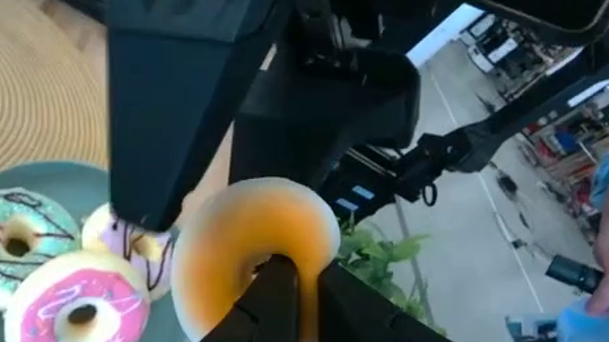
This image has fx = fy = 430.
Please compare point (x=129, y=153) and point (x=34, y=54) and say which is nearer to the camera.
point (x=129, y=153)

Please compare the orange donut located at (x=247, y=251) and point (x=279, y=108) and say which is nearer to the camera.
the orange donut located at (x=247, y=251)

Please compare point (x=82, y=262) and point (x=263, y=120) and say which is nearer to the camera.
point (x=263, y=120)

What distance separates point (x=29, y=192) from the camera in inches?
11.8 in

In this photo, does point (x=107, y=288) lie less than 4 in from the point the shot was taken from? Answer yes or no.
no

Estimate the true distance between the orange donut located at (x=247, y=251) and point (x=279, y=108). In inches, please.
3.2 in

